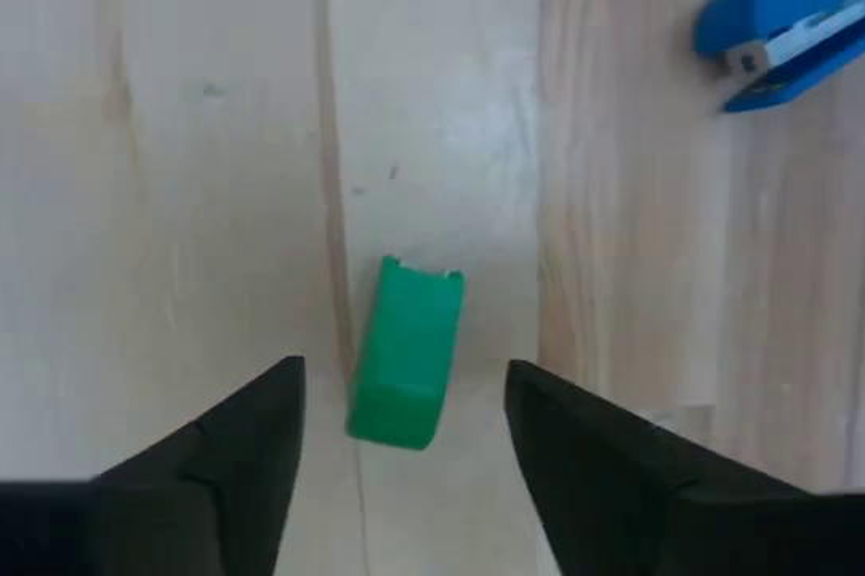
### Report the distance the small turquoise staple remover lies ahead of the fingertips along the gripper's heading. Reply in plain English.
That'd be 0.010 m.

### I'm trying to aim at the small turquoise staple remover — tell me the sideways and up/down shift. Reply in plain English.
Translate 0.069 m to the right and 0.066 m up.

